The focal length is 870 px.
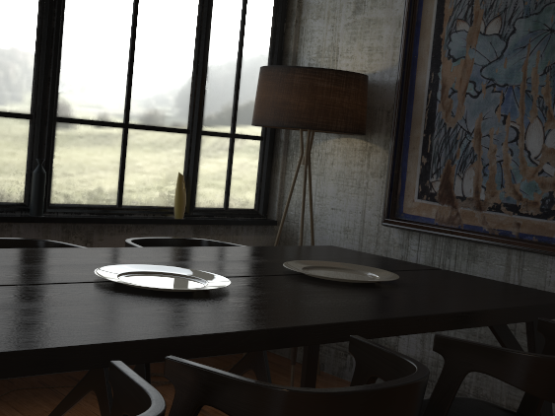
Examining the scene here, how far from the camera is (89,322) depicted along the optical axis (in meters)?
2.54

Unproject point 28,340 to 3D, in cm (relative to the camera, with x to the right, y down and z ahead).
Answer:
(-66, 35, 226)

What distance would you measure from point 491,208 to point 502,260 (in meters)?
0.31

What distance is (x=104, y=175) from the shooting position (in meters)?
5.62

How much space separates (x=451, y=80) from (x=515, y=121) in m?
0.52

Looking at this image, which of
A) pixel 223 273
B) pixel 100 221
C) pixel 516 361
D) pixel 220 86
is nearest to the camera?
pixel 516 361

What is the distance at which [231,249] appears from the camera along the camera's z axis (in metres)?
4.54

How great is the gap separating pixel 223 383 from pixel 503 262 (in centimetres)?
331

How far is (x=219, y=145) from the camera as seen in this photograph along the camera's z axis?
20.4 ft

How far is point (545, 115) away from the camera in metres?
4.92

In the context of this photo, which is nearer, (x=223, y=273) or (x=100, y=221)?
(x=223, y=273)

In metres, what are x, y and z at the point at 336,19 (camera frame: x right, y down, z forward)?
(0.41, -1.33, 6.19)

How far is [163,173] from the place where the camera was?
5.93m

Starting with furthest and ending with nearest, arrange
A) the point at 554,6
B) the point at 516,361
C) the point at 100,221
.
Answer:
1. the point at 100,221
2. the point at 554,6
3. the point at 516,361

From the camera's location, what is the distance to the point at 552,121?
4896 millimetres

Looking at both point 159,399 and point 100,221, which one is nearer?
point 159,399

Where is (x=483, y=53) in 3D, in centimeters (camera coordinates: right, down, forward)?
(120, -91, 523)

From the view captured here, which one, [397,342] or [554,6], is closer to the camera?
[554,6]

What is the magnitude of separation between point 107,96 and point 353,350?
10.8 ft

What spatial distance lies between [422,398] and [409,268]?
83.2 inches

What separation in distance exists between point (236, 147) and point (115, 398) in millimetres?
4285

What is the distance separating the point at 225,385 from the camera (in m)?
2.19

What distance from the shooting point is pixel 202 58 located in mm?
5999
